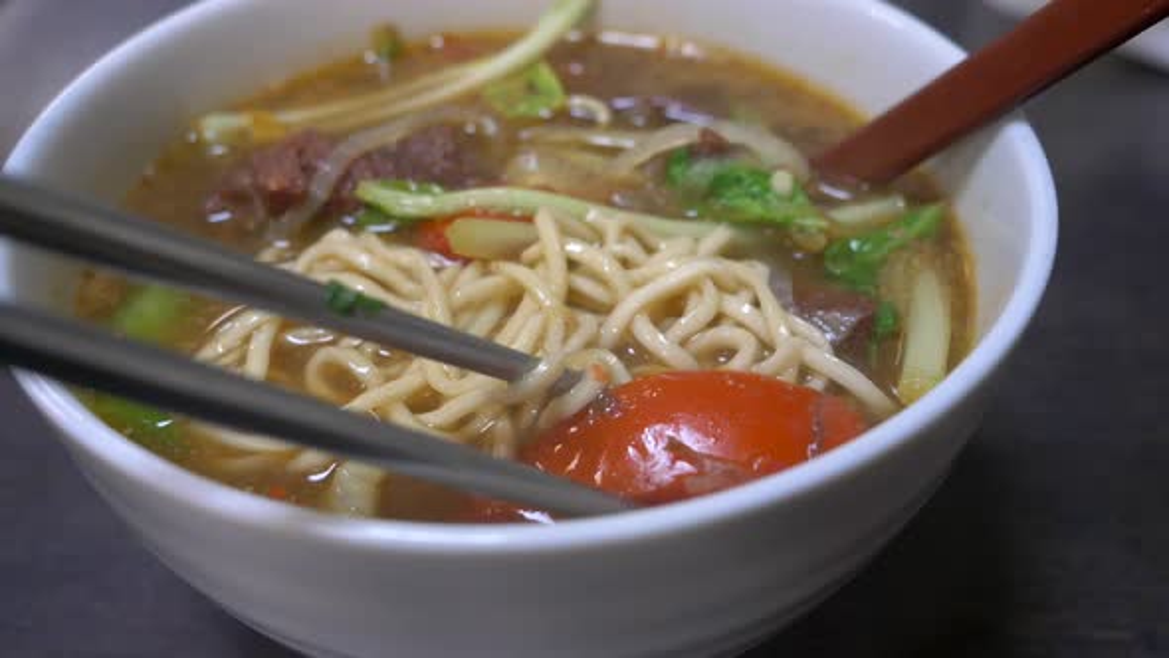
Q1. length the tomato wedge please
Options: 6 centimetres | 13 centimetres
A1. 6 centimetres

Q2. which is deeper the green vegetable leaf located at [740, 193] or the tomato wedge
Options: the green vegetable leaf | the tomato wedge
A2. the green vegetable leaf

